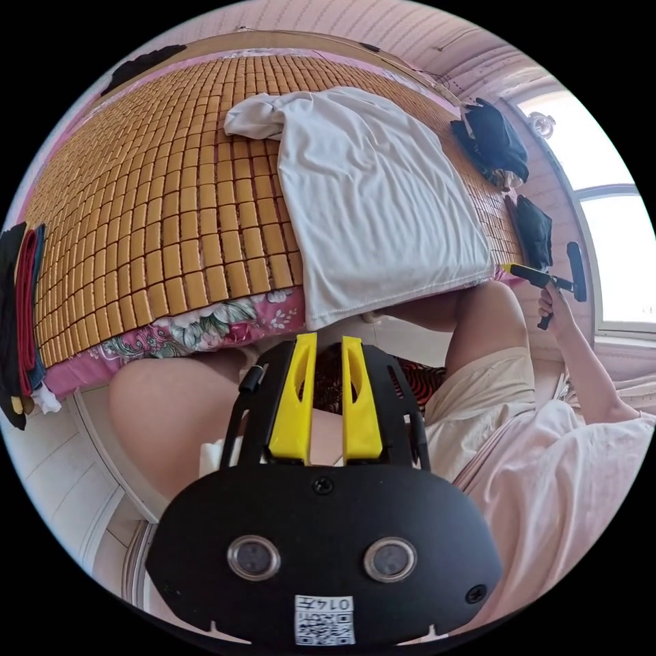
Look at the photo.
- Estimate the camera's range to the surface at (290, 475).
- 5 cm.
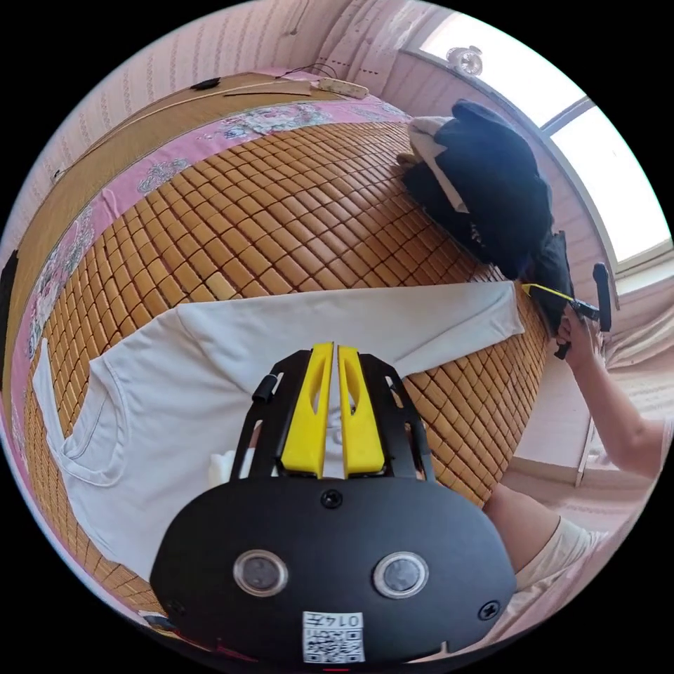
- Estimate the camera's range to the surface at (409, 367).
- 26 cm.
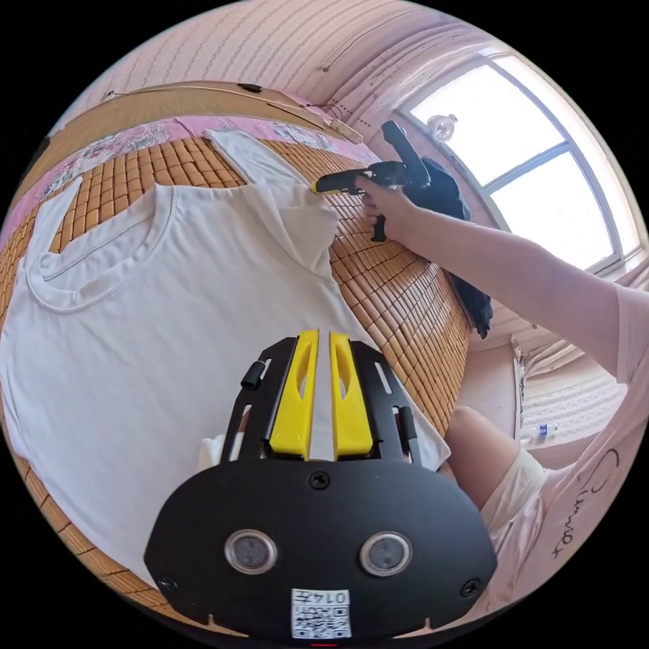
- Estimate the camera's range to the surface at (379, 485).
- 4 cm.
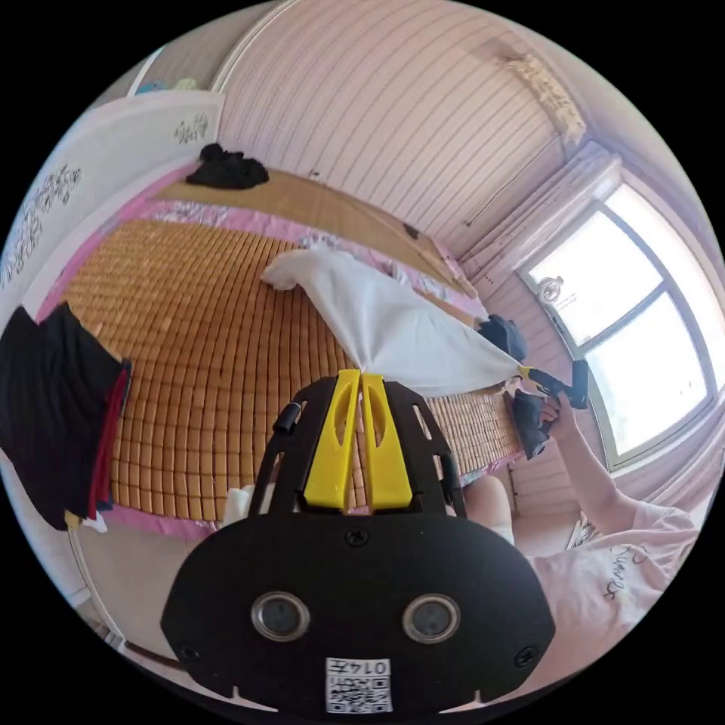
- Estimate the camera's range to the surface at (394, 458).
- 7 cm.
